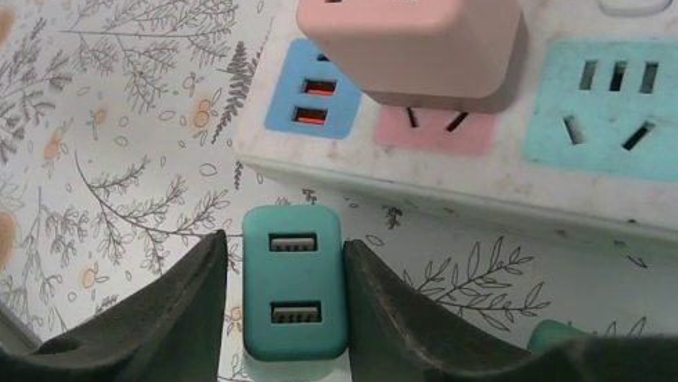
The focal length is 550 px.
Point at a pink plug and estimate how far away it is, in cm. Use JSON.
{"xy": [408, 3], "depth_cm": 10.8}
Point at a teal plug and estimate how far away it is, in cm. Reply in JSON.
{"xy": [292, 295], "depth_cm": 13.3}
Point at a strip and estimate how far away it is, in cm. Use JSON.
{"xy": [619, 184], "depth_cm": 11.9}
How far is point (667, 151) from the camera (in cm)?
11.5
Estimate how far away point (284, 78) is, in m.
0.185
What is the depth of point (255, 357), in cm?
12.8
